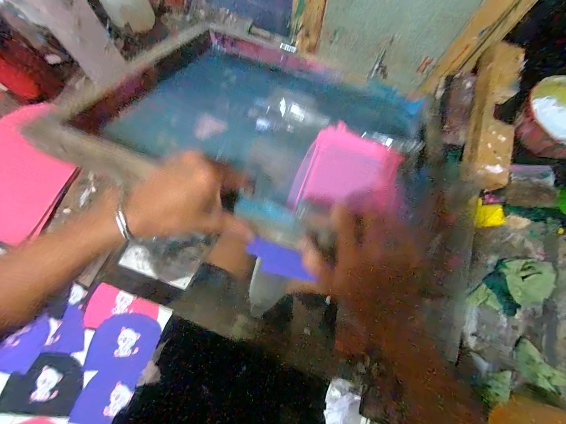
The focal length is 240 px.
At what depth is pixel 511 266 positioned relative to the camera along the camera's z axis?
46.0 centimetres

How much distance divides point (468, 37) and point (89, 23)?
761 mm

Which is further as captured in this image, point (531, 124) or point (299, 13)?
point (299, 13)

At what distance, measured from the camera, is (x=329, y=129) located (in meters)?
0.45

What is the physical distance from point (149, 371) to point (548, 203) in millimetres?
830

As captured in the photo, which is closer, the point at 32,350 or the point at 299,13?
the point at 299,13

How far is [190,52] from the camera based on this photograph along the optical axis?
52.1 cm

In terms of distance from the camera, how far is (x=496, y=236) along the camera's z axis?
48.7 centimetres

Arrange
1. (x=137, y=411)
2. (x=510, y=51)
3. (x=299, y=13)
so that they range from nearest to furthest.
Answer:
(x=137, y=411), (x=510, y=51), (x=299, y=13)

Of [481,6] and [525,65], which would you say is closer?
[481,6]

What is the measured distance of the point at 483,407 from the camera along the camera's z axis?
0.38m

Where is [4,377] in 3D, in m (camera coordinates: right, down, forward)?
(-1.021, 0.606, 0.887)

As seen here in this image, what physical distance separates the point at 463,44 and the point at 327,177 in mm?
470

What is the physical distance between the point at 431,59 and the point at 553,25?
0.726 ft

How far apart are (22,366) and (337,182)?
1.37m

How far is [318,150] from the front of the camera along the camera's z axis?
426 mm

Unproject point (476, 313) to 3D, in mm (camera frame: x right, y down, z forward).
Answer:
(355, 186, 444)

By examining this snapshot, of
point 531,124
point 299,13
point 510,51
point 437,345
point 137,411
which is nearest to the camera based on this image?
point 137,411

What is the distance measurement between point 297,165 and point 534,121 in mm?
498

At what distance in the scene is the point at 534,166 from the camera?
49.6cm

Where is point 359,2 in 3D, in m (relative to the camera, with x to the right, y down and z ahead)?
(0.169, -0.466, 0.537)

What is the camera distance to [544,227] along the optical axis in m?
0.49

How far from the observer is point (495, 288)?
44.7 centimetres
